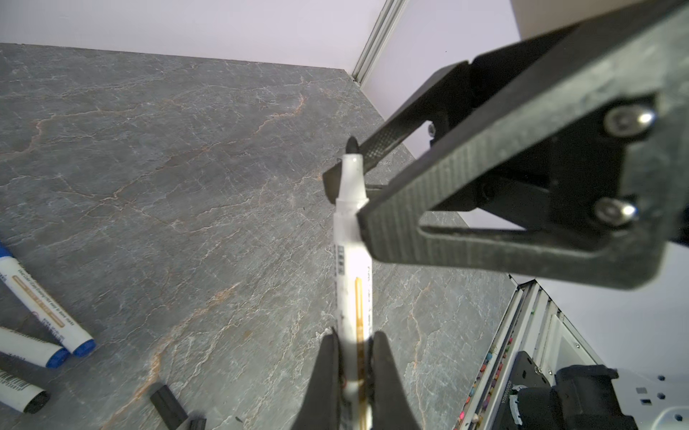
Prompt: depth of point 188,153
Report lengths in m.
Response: 0.346

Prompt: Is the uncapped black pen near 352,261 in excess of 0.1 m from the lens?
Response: Nope.

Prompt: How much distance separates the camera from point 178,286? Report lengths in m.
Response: 0.262

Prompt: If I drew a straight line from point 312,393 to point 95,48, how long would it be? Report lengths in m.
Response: 0.548

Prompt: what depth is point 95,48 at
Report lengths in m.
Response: 0.363

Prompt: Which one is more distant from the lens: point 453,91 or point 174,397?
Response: point 174,397

